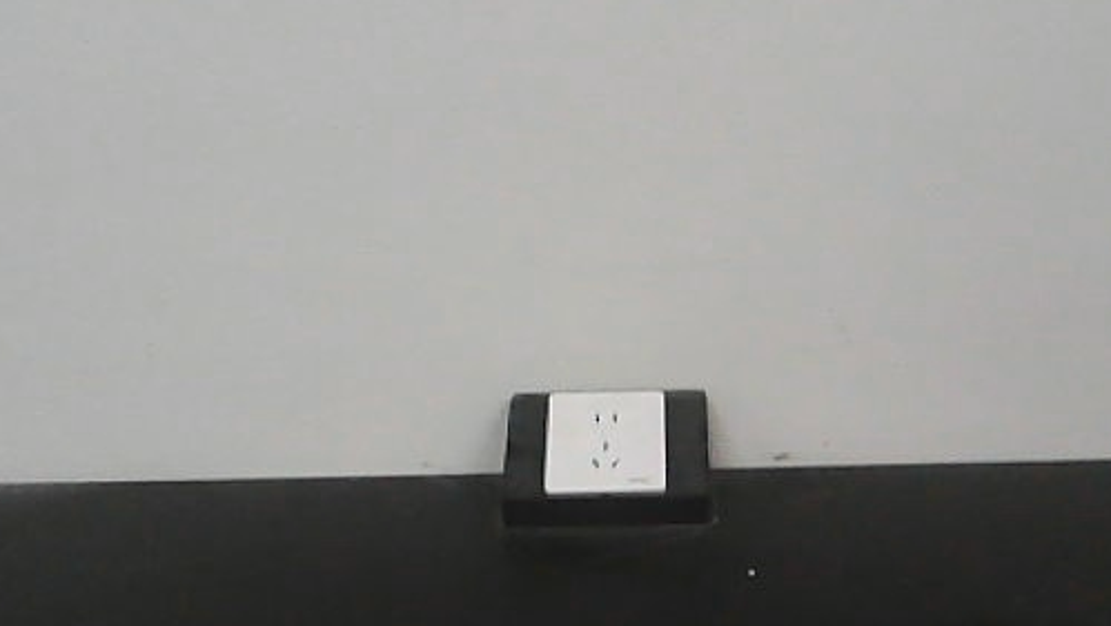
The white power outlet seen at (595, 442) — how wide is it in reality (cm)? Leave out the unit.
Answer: 8
